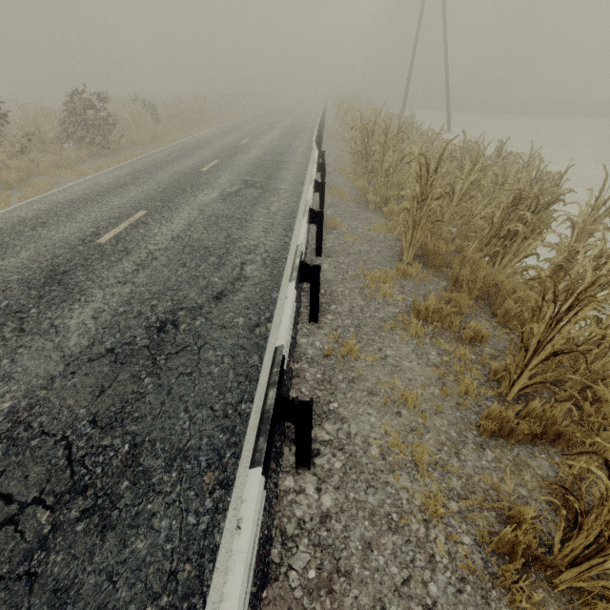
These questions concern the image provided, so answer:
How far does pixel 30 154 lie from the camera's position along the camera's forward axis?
12.4 meters

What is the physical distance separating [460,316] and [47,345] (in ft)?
16.8

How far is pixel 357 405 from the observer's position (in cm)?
322

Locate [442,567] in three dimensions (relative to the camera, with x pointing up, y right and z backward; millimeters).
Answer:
(-1848, 969, -2146)

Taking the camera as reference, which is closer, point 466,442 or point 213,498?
point 213,498

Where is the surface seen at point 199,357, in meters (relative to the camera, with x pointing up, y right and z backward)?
(-0.60, -1.20, -3.46)

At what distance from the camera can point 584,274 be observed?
15.0 feet

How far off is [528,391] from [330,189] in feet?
26.4

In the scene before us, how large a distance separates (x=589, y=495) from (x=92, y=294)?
594 cm

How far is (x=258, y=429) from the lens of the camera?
194cm

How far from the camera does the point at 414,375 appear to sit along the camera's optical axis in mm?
3568

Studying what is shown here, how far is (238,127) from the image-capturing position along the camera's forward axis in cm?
2097

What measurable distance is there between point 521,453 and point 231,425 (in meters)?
2.70

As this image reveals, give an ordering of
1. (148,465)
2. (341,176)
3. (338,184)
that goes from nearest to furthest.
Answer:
(148,465) < (338,184) < (341,176)

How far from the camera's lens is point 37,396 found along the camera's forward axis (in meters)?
2.94

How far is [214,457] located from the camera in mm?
2576

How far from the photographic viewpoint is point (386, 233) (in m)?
6.81

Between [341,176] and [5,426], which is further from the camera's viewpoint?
[341,176]

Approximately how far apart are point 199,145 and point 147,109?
8.50 metres

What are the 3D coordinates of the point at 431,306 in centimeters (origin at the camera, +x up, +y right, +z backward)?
(-2, 169, -407)

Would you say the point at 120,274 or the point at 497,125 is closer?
the point at 120,274

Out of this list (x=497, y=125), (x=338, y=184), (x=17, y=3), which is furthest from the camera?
(x=17, y=3)
